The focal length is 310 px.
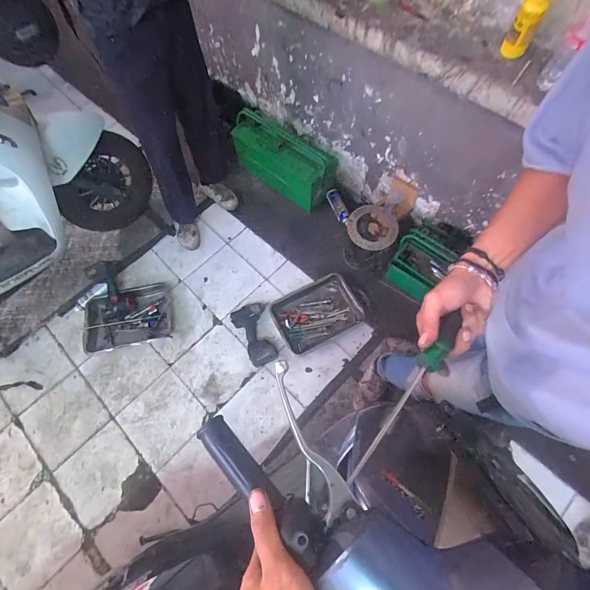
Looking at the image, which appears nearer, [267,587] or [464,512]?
[267,587]

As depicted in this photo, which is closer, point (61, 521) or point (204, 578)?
point (204, 578)

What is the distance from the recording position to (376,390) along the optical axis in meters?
1.28

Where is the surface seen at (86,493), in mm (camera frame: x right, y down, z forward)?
(-825, 784, 1211)

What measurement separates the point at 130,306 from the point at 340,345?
3.295 feet

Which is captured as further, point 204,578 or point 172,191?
point 172,191

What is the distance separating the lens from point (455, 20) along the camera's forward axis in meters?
0.95

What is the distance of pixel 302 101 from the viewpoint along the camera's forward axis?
5.070 ft

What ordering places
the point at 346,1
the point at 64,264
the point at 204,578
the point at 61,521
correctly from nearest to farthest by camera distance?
the point at 204,578 < the point at 346,1 < the point at 61,521 < the point at 64,264

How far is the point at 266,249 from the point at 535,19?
1.23 metres

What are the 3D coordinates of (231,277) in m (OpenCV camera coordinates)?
(-0.322, -0.086, 1.553)

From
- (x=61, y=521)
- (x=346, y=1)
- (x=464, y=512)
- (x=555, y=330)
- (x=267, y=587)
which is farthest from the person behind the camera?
(x=61, y=521)

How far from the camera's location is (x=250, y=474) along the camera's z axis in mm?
319

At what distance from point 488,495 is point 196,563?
71.9 centimetres

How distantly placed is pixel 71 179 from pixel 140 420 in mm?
1042

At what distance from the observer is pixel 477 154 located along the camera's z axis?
113.3cm

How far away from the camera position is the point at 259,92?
1731mm

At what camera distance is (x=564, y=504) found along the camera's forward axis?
46.60 inches

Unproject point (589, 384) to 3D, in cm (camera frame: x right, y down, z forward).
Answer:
(30.2, 9.1, 31.4)

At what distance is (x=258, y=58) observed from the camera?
62.36 inches

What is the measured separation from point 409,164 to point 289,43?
756mm

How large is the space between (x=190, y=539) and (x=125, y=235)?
4.733 feet

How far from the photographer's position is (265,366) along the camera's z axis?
1.38m
